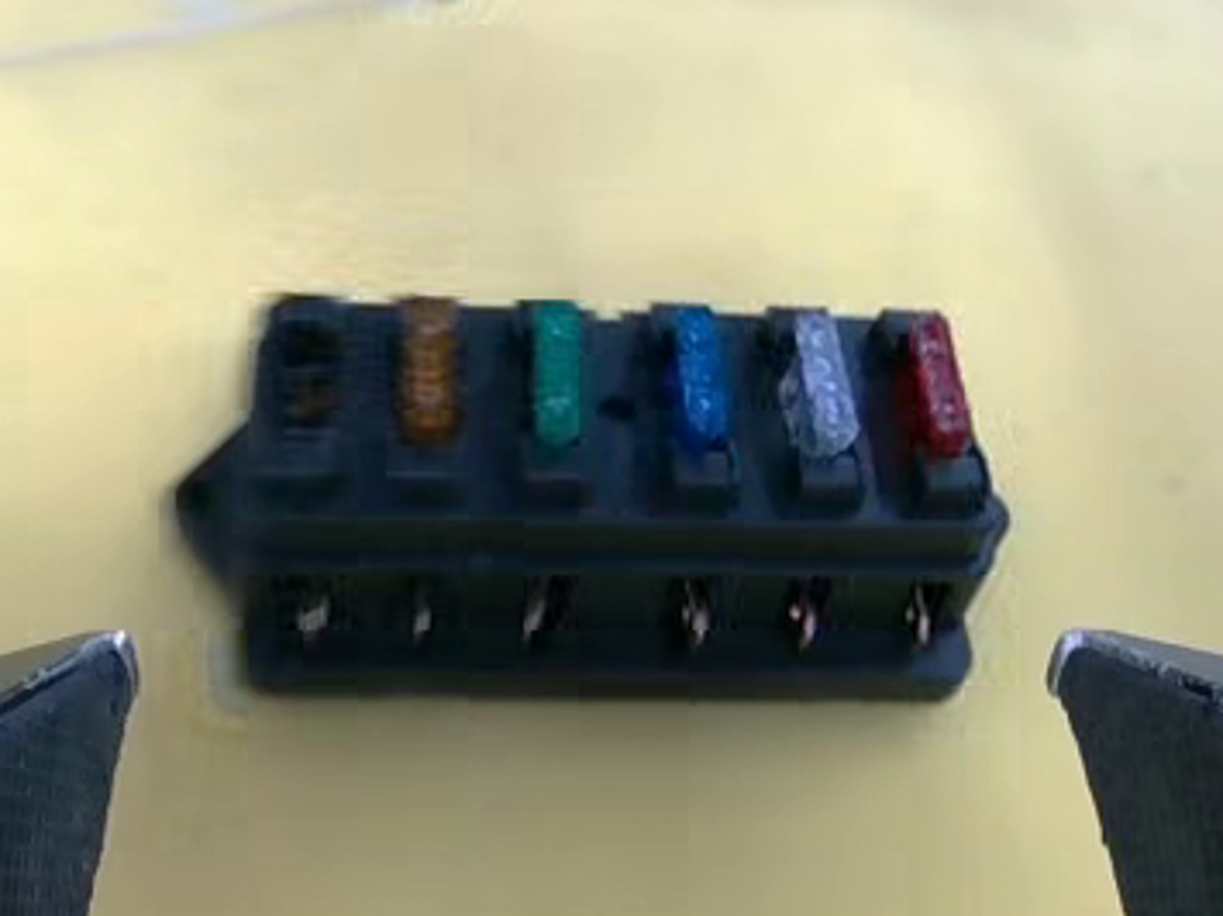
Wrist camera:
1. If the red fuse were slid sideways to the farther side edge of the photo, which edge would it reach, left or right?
Left.
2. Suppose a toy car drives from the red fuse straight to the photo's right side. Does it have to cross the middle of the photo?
No.
